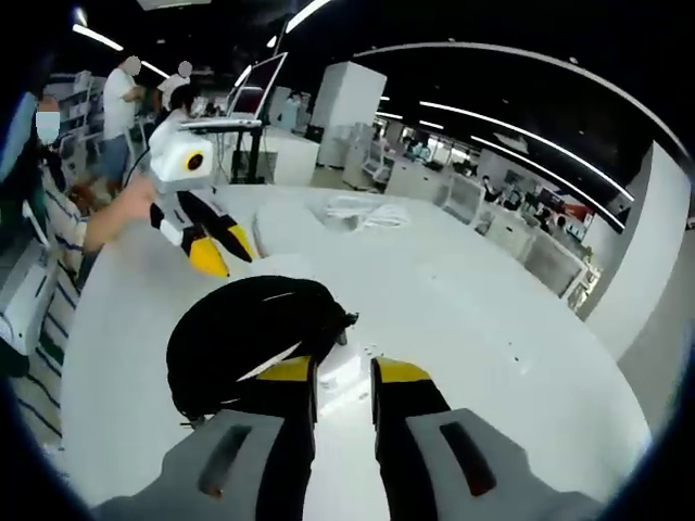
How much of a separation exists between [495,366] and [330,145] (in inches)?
181.54

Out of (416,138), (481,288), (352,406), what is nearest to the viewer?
(352,406)

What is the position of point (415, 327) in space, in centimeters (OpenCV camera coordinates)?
(9.7, 9.3, 30.0)

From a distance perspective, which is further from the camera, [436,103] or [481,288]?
[436,103]

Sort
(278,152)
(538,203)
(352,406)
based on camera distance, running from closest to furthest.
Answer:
(352,406) → (278,152) → (538,203)

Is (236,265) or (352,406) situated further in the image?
(236,265)

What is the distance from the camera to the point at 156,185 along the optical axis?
0.195m

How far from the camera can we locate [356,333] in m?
0.266

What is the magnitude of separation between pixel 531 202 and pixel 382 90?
12.434ft

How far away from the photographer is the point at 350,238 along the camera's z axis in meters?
0.473

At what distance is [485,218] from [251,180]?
7.133 feet

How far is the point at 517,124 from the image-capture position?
2.824 meters

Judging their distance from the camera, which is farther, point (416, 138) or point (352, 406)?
point (416, 138)

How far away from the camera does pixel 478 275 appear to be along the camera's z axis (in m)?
0.501

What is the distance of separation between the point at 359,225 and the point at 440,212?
1.937ft

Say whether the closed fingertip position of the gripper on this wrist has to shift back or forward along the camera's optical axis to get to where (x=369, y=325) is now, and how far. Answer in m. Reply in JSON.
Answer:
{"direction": "forward", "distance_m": 0.155}

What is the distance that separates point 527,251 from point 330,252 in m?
1.365

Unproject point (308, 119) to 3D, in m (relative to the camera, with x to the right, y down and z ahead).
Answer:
(-0.813, -3.127, 4.415)

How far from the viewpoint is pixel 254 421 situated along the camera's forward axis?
5.5cm

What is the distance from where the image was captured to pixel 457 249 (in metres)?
0.608

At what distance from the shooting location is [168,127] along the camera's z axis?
183mm

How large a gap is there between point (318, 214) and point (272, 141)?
165.0 centimetres

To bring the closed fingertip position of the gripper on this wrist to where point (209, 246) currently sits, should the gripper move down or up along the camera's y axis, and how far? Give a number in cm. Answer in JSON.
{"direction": "up", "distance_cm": 6.8}

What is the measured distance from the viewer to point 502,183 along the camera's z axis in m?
3.760

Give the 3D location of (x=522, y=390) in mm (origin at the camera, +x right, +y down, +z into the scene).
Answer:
(265, 195, 225)

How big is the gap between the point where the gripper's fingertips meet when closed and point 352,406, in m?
0.101

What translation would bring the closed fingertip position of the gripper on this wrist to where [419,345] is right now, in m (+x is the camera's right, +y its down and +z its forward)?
(0.084, 0.055, 0.144)
